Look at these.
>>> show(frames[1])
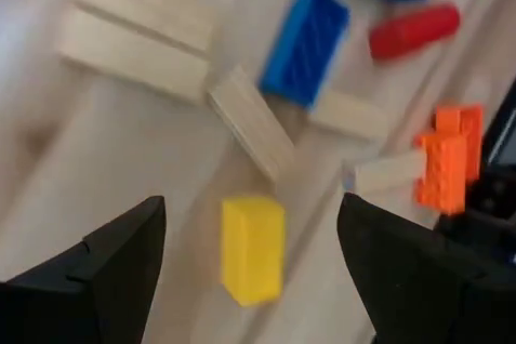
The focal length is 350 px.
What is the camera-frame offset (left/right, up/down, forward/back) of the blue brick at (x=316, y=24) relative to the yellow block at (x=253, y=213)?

right: 37 millimeters / up: 112 millimeters / forward: 1 millimeter

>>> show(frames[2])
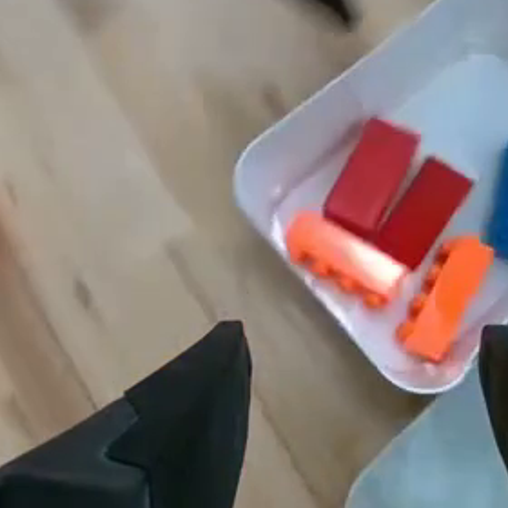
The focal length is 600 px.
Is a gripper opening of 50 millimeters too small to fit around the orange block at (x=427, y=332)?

no

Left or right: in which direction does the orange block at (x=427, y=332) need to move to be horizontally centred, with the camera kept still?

left

